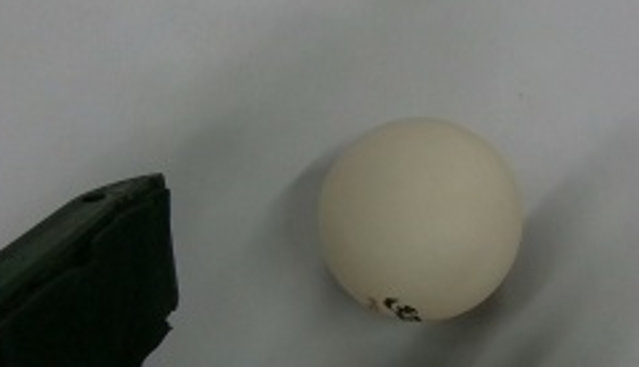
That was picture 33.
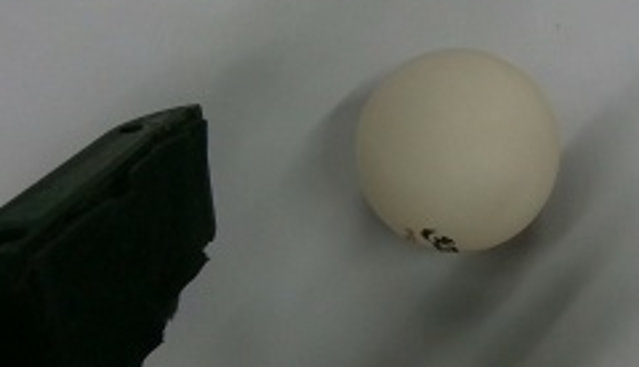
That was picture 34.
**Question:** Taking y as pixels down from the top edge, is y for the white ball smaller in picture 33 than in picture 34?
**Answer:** no

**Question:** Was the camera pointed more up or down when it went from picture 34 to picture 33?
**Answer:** up

